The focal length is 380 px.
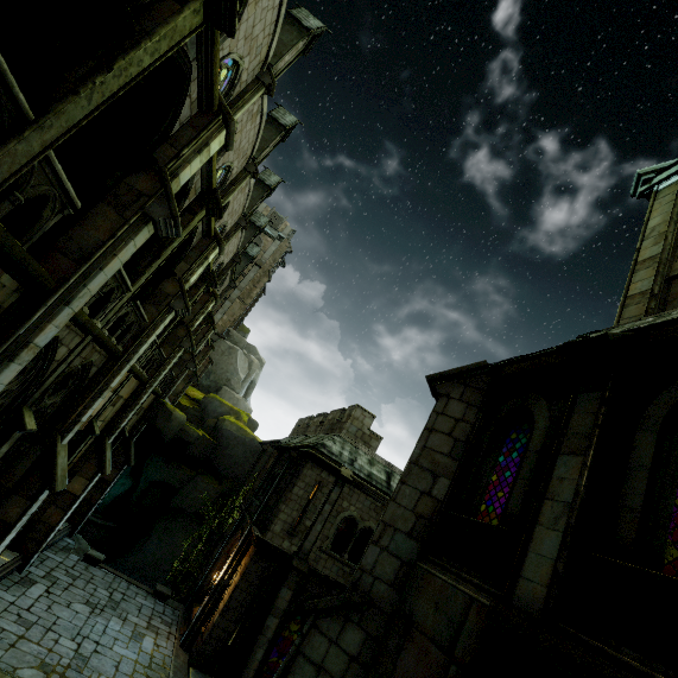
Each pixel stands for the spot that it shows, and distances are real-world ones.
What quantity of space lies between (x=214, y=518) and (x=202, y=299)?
15904mm

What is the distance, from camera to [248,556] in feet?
55.8

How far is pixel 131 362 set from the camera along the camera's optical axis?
12993 mm

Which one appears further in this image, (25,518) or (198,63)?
(25,518)

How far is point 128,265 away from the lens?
10.6 m

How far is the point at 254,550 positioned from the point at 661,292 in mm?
17349

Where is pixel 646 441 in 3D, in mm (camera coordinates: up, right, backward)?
(-1070, 3186, -3852)

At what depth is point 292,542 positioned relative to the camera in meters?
16.8

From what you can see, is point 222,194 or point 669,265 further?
point 222,194

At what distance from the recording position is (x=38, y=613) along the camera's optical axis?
13.3 meters

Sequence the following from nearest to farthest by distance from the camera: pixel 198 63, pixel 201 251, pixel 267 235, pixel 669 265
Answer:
pixel 669 265
pixel 198 63
pixel 201 251
pixel 267 235

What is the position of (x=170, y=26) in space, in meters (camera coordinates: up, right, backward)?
(4.76, -2.59, -6.09)

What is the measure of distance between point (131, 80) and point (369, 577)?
27.6 ft

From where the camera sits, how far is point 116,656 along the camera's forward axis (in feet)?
43.9

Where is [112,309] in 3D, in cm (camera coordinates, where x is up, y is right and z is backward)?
(76, -608, -1030)

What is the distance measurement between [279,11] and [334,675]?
20.5 m

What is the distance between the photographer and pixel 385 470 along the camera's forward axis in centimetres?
1996

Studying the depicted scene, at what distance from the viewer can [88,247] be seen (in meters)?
7.55

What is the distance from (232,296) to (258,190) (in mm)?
15390

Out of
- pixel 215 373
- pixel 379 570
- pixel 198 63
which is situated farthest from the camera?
pixel 215 373

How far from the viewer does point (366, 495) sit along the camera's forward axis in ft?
60.0

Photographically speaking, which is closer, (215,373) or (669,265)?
(669,265)

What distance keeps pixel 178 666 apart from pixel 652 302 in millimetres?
19874
